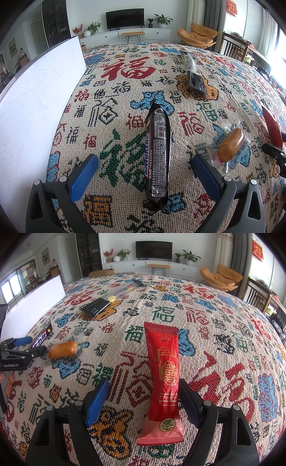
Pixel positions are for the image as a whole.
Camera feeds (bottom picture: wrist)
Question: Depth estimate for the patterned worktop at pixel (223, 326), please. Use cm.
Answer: ~18.5 centimetres

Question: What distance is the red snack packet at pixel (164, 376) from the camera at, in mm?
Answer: ~93 millimetres

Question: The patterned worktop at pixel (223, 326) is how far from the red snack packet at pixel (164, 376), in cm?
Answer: ~19.7 centimetres

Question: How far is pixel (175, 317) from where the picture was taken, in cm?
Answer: ~19.4 centimetres

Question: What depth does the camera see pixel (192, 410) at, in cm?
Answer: ~6.9 centimetres

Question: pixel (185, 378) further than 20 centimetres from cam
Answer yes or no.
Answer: no

